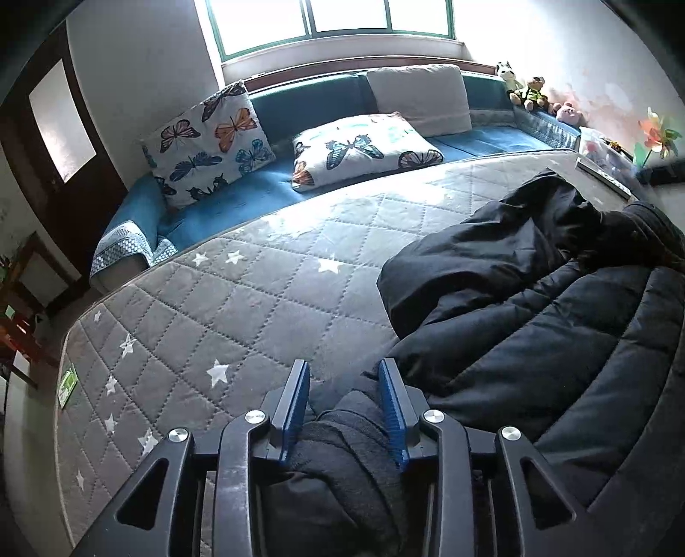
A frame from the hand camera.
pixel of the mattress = (240, 309)
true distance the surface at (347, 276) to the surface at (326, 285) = 0.024 m
